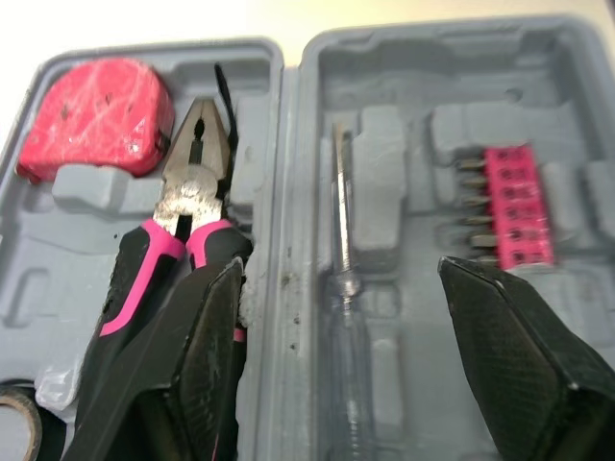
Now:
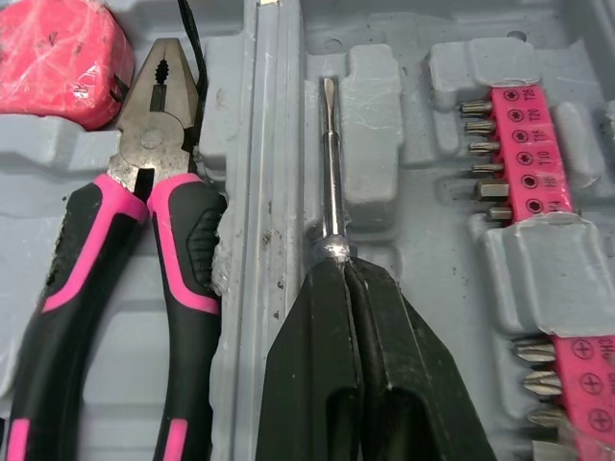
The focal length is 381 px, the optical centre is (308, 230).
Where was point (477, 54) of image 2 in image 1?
[473, 117]
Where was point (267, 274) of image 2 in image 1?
[286, 310]
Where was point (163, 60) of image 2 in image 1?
[200, 119]
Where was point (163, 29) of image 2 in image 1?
[199, 84]
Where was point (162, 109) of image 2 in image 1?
[199, 163]
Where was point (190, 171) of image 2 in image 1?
[222, 217]
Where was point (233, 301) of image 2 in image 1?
[257, 332]
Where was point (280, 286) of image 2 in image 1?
[296, 322]
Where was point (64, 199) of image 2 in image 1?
[116, 237]
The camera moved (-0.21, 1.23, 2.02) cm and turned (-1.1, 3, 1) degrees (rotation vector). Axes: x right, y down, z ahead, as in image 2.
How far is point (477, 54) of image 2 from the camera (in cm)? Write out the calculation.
Same point in image 1: (473, 117)
Lens distortion: small
With the camera's turn undone = (473, 117) rotated by (1.1, -3, -1) degrees = (449, 109)
Disparity in y = 109 - 54 = 55 px
Pixels from centre = 109 - 230 = -121 px
Depth = (focal length * move down - pixels from centre * move ahead) / disparity = (381 * 1.23 - (-121) * 2.02) / 55 = (468.63 - (-244.42)) / 55 = 713.05 / 55 = 13.0 cm
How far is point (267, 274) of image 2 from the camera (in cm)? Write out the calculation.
Same point in image 1: (286, 310)
Lens distortion: small
With the camera's turn undone = (286, 310) rotated by (1.1, -3, -1) degrees = (267, 303)
Disparity in y = 303 - 274 = 29 px
Pixels from centre = 303 - 230 = 73 px
Depth = (focal length * move down - pixels from centre * move ahead) / disparity = (381 * 1.23 - 73 * 2.02) / 29 = (468.63 - 147.46) / 29 = 321.17 / 29 = 11.1 cm
